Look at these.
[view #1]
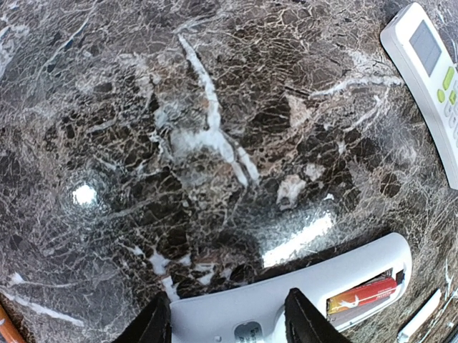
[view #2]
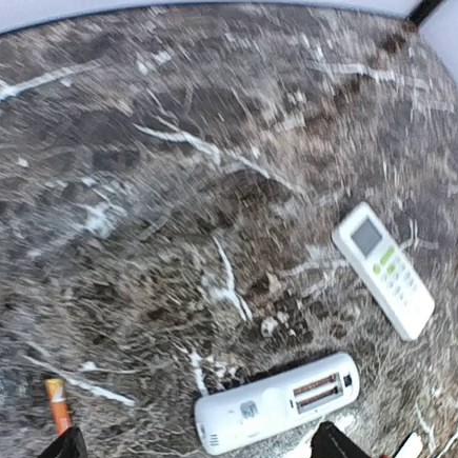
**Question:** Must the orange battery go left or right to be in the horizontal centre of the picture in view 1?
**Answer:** Left.

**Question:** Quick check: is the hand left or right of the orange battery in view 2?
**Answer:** Right.

